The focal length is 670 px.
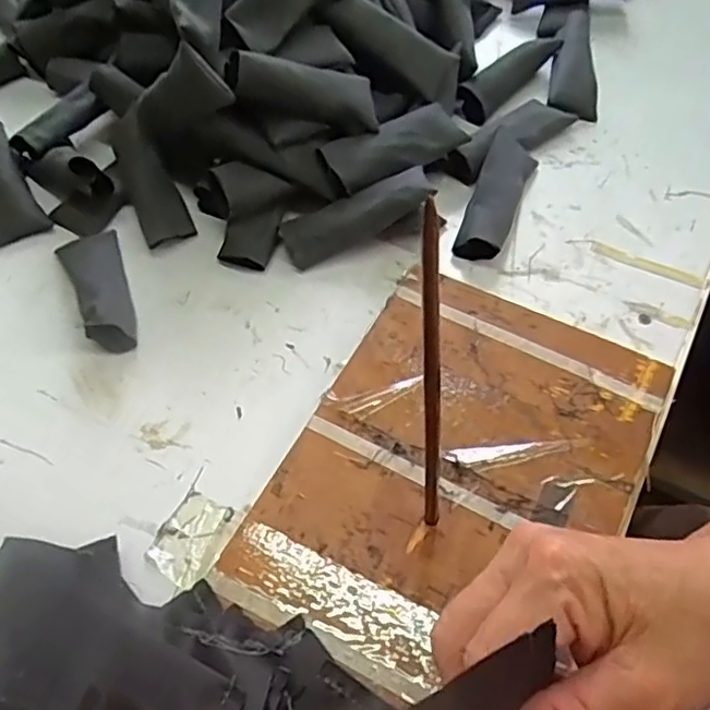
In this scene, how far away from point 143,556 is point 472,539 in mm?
178

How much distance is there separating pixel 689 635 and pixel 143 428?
12.48 inches

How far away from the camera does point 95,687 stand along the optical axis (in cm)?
30.7

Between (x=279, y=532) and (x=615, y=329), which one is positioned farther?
(x=615, y=329)

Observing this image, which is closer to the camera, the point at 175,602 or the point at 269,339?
the point at 175,602

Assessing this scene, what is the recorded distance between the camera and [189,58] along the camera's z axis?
0.413m

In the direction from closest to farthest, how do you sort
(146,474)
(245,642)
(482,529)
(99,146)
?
(245,642) → (482,529) → (146,474) → (99,146)

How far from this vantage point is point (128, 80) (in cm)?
51.0

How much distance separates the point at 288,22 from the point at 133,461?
0.303 meters

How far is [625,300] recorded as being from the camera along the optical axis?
44.4 centimetres

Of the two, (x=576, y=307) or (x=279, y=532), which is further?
(x=576, y=307)

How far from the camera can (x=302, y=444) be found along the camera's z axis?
38.9cm

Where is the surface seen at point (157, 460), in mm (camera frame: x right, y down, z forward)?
(-117, 63, 401)

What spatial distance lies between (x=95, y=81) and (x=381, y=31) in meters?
0.217

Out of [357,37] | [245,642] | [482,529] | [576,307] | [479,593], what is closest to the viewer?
[479,593]

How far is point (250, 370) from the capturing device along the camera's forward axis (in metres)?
0.430

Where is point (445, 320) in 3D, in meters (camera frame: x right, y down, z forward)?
(0.059, -0.022, 0.432)

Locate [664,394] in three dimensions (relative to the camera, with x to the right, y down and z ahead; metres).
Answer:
(0.183, 0.023, 0.393)

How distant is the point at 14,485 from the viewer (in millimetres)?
396

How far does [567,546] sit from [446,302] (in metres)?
0.253

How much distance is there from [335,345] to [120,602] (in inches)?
7.66

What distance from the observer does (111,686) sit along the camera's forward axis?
306mm

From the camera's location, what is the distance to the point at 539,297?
448mm
